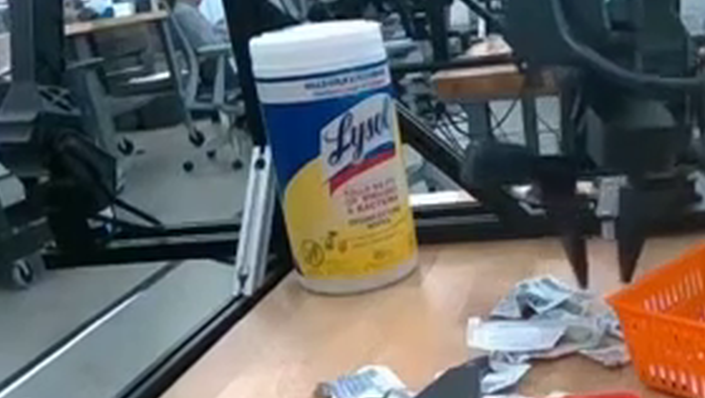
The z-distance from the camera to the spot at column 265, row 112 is 717 millimeters.
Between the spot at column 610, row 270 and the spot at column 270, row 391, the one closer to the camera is the spot at column 270, row 391.
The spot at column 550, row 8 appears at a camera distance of 476 millimeters.
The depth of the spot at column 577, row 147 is 524 millimeters.
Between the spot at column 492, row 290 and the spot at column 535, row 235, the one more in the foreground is the spot at column 492, row 290.
